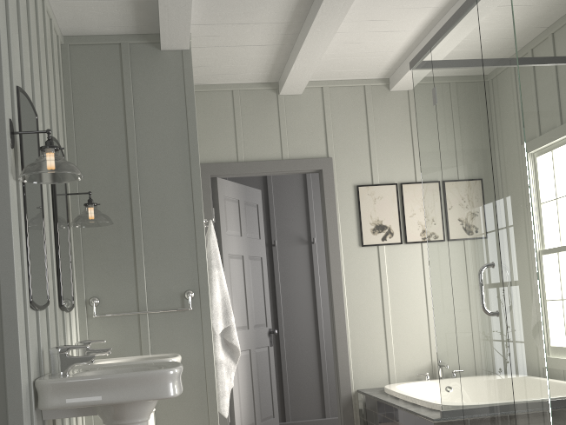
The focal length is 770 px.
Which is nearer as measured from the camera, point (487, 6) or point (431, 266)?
point (487, 6)

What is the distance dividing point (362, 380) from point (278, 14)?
2.67 m

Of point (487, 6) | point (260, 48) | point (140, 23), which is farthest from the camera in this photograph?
point (260, 48)

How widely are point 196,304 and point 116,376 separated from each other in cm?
168

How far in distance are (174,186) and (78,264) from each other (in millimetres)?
718

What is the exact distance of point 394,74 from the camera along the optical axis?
5794 mm

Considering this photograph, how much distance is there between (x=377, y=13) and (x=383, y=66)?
1.03 metres

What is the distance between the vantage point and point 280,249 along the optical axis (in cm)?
697

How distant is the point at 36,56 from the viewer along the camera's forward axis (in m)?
3.64

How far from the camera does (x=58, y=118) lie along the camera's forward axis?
163 inches

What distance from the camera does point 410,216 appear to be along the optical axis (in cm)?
580

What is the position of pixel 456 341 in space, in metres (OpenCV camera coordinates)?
(0.84, 0.62, 3.69)

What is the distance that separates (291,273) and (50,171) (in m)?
4.36

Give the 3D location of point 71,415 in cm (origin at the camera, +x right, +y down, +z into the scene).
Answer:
(-84, 80, 300)

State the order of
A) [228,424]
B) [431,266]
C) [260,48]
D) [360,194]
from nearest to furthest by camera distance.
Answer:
1. [431,266]
2. [260,48]
3. [228,424]
4. [360,194]

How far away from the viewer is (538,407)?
288 cm

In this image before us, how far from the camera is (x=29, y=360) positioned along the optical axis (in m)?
2.79

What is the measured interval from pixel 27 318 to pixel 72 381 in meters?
0.29

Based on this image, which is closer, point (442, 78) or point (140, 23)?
point (442, 78)

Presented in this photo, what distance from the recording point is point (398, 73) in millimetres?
5690

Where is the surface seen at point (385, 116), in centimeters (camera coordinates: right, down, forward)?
(78, -73, 590)

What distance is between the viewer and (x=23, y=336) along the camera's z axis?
2.77m

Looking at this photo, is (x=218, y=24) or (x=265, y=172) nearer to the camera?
(x=218, y=24)
